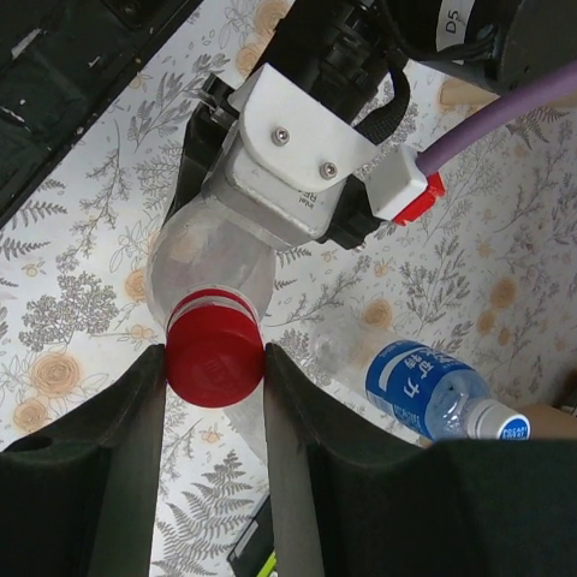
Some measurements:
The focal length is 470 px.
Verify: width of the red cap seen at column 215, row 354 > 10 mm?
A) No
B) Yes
B) Yes
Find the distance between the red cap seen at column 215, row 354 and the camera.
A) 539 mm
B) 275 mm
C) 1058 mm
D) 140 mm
D) 140 mm
